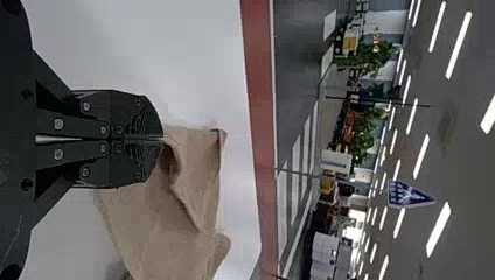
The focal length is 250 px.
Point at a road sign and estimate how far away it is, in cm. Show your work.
Location: (409, 194)
Edges: (388, 194), (426, 194)
Apparent size = 426 - 388 = 38 px
Real size: about 43.1 cm
Distance = focal length * real size / apparent size = 250 * 43.1 / 38 = 283.6 cm
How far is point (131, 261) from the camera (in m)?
0.334
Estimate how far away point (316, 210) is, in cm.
886.9
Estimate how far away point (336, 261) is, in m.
8.104
